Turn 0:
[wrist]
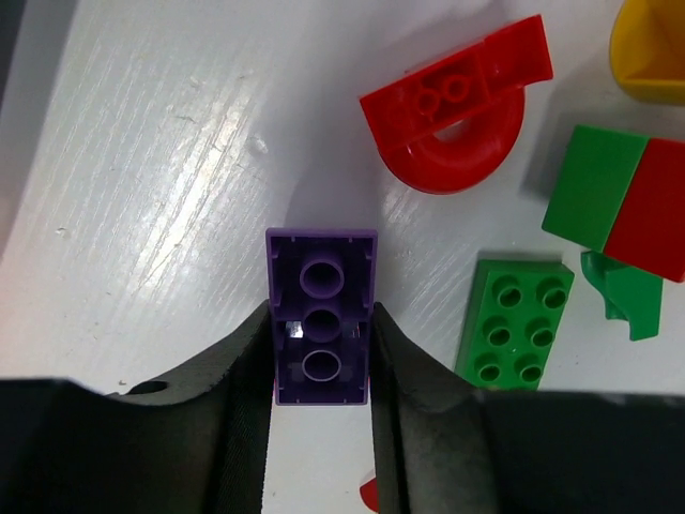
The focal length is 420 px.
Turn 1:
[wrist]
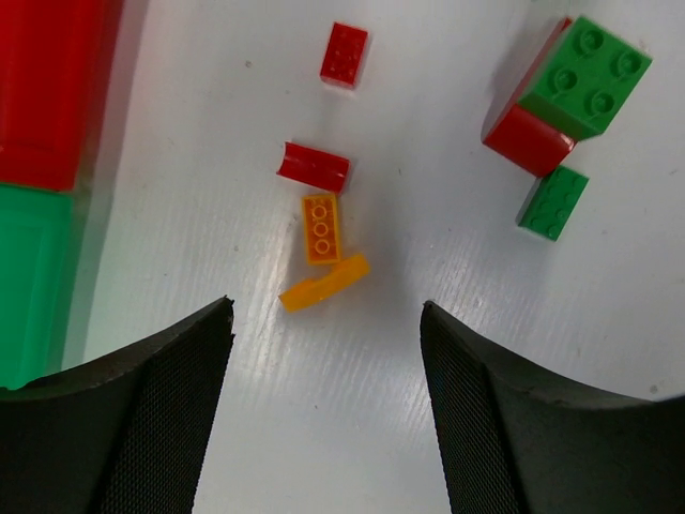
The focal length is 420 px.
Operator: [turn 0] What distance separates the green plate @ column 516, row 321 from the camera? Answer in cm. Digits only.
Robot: 14.9
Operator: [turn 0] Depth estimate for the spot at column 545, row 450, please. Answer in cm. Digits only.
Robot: 3.1
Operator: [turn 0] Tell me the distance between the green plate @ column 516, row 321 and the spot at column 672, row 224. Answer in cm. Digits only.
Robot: 6.1
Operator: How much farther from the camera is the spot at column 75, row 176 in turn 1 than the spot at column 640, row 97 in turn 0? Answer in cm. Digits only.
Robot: 5.9
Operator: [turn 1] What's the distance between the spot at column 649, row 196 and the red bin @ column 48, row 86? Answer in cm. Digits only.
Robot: 26.5
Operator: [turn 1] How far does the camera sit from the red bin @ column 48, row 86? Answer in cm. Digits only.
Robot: 16.6
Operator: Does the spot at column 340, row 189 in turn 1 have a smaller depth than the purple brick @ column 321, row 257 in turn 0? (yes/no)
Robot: No.
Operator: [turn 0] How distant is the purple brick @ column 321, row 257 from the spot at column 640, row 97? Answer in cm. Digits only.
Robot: 10.7
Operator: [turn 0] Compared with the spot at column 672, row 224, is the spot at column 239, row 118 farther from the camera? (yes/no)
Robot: Yes.
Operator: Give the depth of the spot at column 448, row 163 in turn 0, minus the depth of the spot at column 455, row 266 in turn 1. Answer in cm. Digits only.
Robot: -8.3
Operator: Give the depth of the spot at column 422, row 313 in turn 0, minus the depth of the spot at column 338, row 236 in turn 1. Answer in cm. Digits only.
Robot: -3.8
